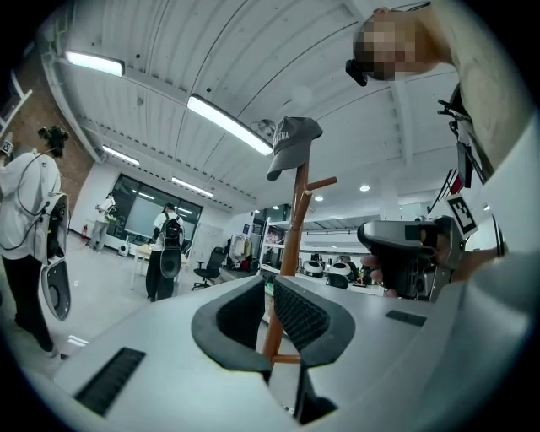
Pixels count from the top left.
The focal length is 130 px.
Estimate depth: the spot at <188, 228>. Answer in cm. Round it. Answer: 457
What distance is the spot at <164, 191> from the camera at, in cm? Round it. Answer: 404
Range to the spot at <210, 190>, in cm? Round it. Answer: 397
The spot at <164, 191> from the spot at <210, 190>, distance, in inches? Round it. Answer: 80
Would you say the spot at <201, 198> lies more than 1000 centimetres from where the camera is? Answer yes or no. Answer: no
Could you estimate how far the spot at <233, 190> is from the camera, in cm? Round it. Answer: 373
